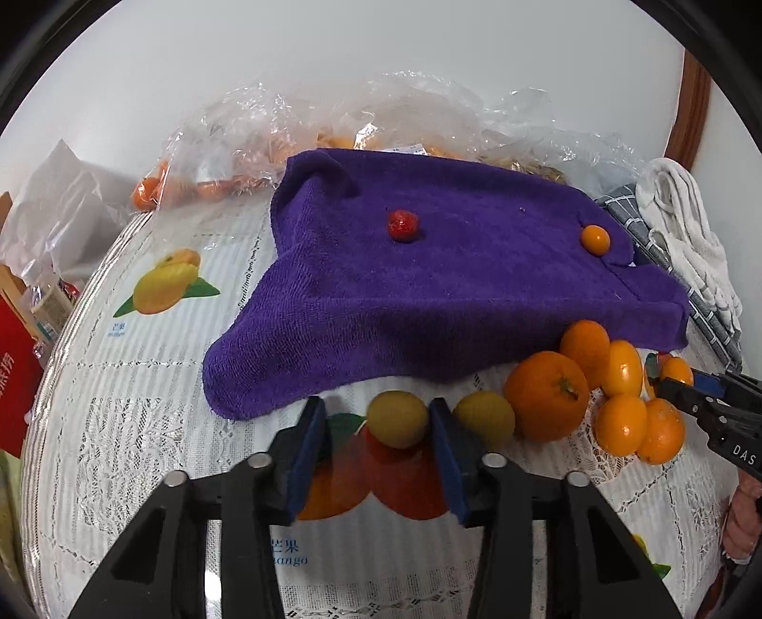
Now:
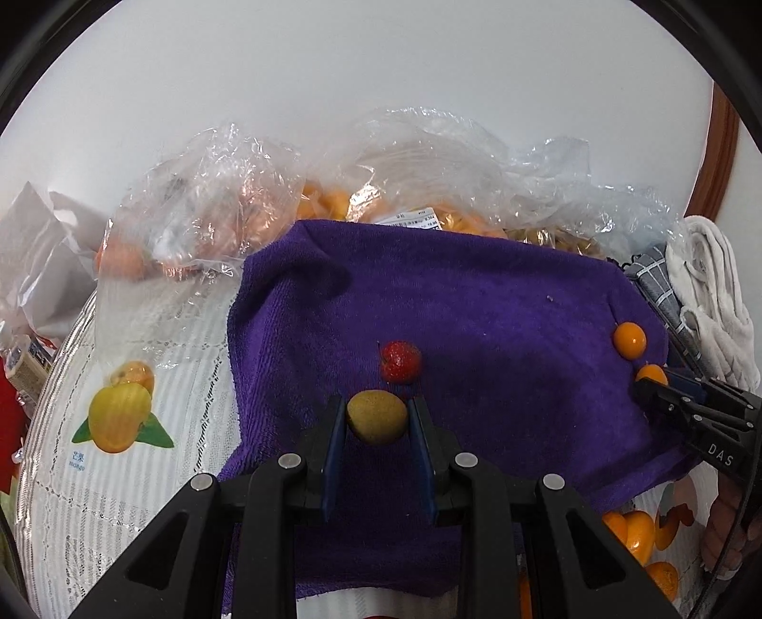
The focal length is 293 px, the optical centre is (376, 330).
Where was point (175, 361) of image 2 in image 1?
[219, 244]
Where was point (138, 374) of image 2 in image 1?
[185, 256]
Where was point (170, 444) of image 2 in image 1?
[217, 292]
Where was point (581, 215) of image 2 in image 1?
[546, 150]
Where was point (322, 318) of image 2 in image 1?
[341, 206]
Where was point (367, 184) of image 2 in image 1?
[369, 124]
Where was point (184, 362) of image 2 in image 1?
[228, 243]
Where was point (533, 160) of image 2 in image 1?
[502, 108]
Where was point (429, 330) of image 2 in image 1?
[423, 216]
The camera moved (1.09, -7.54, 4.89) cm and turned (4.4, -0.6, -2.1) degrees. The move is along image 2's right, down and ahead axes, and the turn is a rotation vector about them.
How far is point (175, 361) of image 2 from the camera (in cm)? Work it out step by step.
Match in image 1: (219, 244)
Lens distortion: too large to triangulate
Depth: about 15.3 cm
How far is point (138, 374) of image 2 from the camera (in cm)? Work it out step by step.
Match in image 1: (185, 256)
Lens distortion: too large to triangulate
Depth: about 14.0 cm
